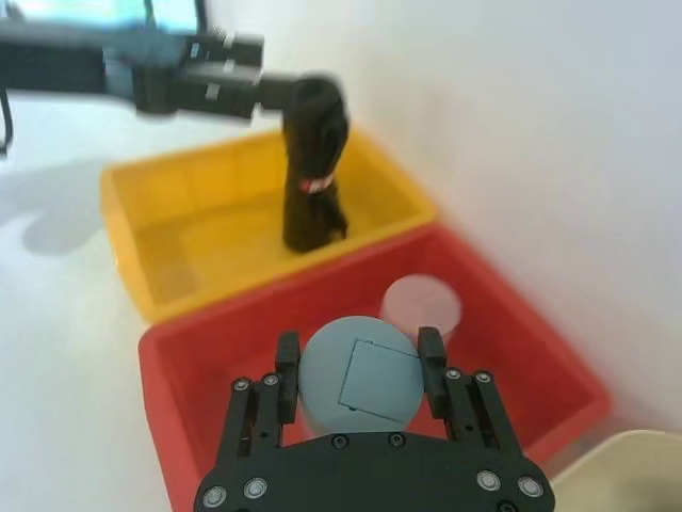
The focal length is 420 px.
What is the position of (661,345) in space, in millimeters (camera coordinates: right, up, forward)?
(182, -51, 237)

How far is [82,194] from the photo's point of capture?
1.395ft

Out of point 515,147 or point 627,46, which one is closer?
point 627,46

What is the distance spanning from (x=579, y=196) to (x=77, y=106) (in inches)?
22.71

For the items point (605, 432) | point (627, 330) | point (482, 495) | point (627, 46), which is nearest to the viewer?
point (482, 495)

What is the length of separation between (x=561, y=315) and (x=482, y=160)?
0.123 m

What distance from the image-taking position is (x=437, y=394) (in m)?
0.149

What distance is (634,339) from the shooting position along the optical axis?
0.817 ft

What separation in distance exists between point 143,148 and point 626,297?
1.596 ft

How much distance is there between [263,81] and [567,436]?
27.7cm

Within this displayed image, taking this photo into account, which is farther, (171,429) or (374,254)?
(374,254)

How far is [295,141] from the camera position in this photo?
295 mm

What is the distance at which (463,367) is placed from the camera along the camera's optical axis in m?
0.321

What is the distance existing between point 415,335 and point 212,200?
0.855 ft

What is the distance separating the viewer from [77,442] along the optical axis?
0.905 feet

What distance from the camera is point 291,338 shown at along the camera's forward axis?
169 mm

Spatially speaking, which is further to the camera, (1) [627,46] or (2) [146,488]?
(2) [146,488]

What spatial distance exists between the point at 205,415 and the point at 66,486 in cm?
9.0

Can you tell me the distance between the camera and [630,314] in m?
0.247

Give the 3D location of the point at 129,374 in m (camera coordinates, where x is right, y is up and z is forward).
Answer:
(-0.157, -0.088, 0.306)

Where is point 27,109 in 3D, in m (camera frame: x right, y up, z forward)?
(-0.392, 0.182, 0.515)

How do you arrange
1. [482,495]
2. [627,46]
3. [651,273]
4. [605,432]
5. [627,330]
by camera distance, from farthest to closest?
[605,432] → [627,330] → [651,273] → [627,46] → [482,495]

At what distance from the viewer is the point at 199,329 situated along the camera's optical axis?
26.5cm
